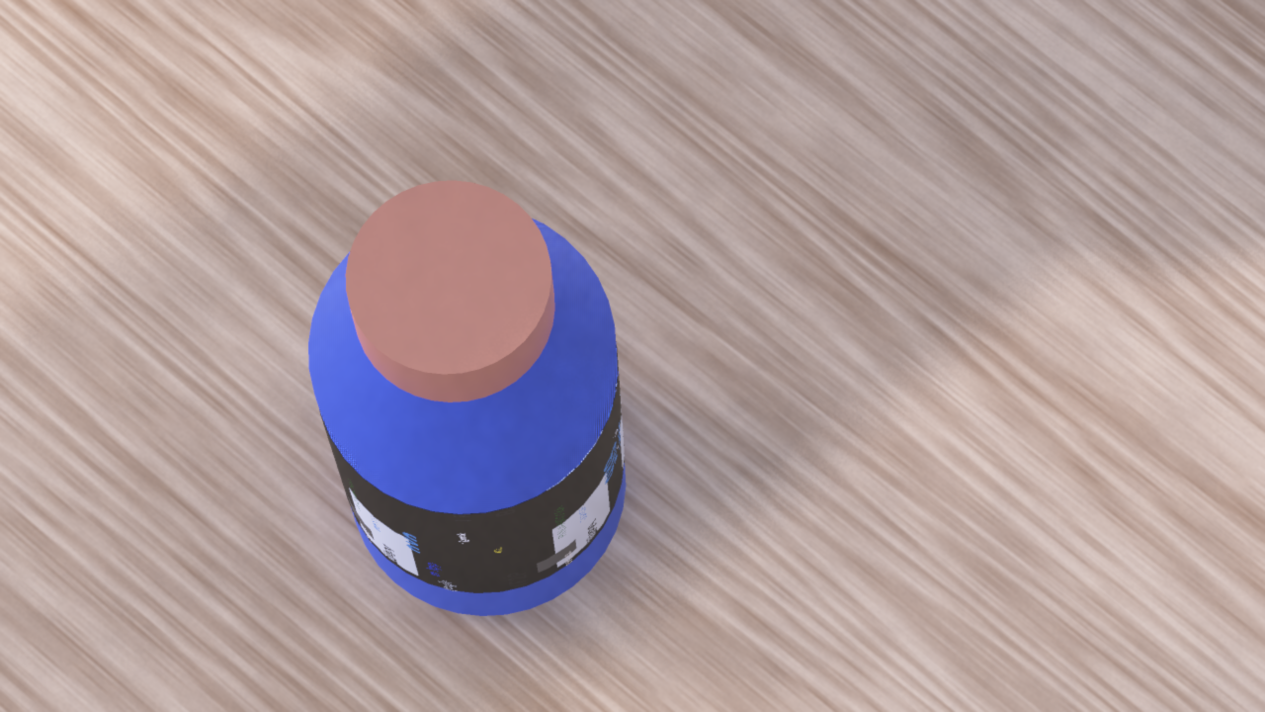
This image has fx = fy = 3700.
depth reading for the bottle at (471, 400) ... 21.5 in
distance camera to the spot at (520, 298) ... 21.1 in
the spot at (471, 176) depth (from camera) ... 25.7 in
